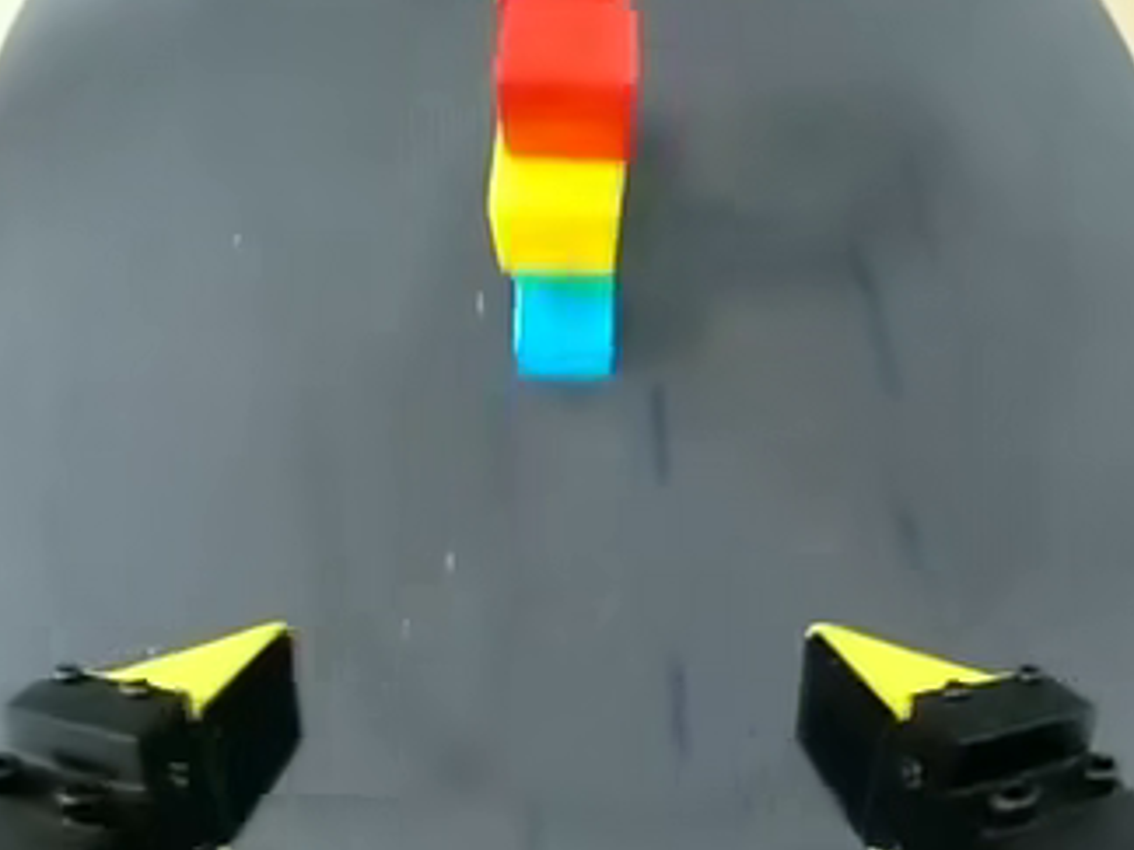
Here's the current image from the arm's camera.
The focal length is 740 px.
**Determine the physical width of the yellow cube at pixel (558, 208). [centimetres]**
3.0 cm.

